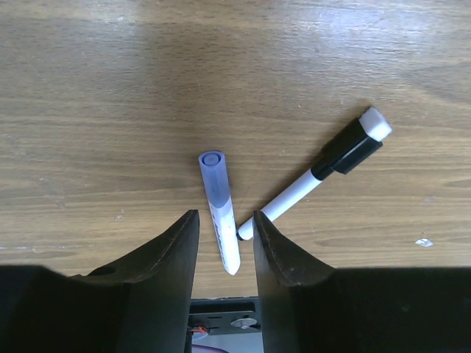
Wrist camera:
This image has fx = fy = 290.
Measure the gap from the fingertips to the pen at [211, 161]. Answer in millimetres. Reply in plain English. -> From the fingertips, the distance to the pen at [211, 161] comes to 32 mm.
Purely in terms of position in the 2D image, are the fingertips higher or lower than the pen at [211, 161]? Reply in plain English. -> In the 2D image, the fingertips appear lower than the pen at [211, 161].
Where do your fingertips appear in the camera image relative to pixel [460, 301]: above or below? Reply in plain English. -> The fingertips appear above pixel [460, 301] in the camera image.
